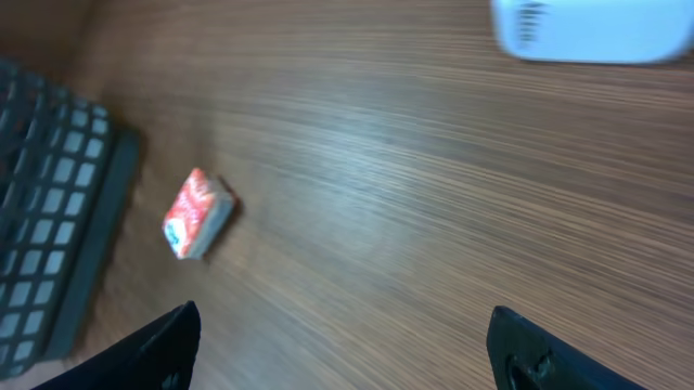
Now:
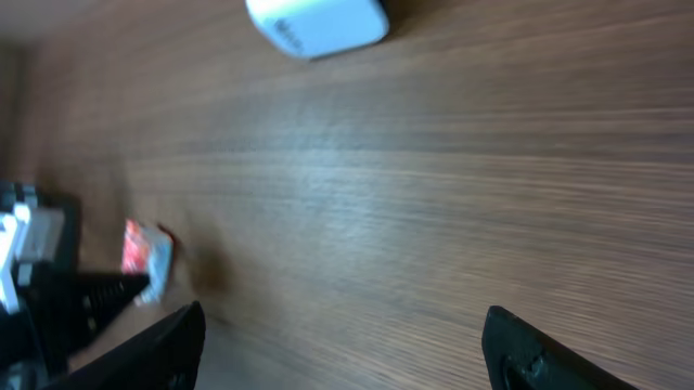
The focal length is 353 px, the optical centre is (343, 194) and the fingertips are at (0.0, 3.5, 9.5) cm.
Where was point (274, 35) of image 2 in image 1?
[507, 19]
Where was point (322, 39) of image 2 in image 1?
[563, 43]
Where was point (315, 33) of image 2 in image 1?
[561, 33]
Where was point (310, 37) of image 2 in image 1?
[550, 36]
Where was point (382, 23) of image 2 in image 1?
[678, 42]
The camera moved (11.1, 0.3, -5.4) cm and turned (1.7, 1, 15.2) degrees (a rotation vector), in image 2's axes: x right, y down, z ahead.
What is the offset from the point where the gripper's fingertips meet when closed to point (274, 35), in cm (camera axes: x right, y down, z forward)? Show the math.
Match in image 1: (507, 19)
Lens distortion: small
Corrected for the turn = (507, 19) rotated by (-1.7, -1, -15.2) degrees = (448, -2)
Shift in x = 448 - 274 = 174 px
Pixels from centre = 448 - 343 = 105 px
Depth = (focal length × move right - pixels from centre × move ahead) / shift = (353 × 11.1 - 105 × (-5.4)) / 174 = (3918.3 - (-567)) / 174 = 4485.3 / 174 = 25.8 cm
Right of the camera = (x - centre x) × depth / focal length = (274 - 343) × 25.8 / 353 = -5.0 cm
Down from the camera = (y - centre y) × depth / focal length = (35 - 194) × 25.8 / 353 = -11.6 cm
From the fingertips = (right, down, depth) - fingertips = (-5.0, -11.6, 25.8) - (0.0, 3.5, 9.5) = (-5.0, -15.1, 16.3) cm
Would the fingertips close on that exact spot? no
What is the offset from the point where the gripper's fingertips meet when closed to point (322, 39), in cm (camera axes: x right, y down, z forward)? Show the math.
Match in image 1: (563, 43)
Lens distortion: small
Corrected for the turn = (563, 43) rotated by (-1.7, -1, -15.2) degrees = (507, 6)
Shift in x = 507 - 322 = 185 px
Pixels from centre = 507 - 343 = 164 px
Depth = (focal length × move right - pixels from centre × move ahead) / shift = (353 × 11.1 - 164 × (-5.4)) / 185 = (3918.3 - (-885.6)) / 185 = 4803.9 / 185 = 26.0 cm
Right of the camera = (x - centre x) × depth / focal length = (322 - 343) × 26.0 / 353 = -1.5 cm
Down from the camera = (y - centre y) × depth / focal length = (39 - 194) × 26.0 / 353 = -11.4 cm
From the fingertips = (right, down, depth) - fingertips = (-1.5, -11.4, 26.0) - (0.0, 3.5, 9.5) = (-1.5, -14.9, 16.5) cm
Would the fingertips close on that exact spot? no
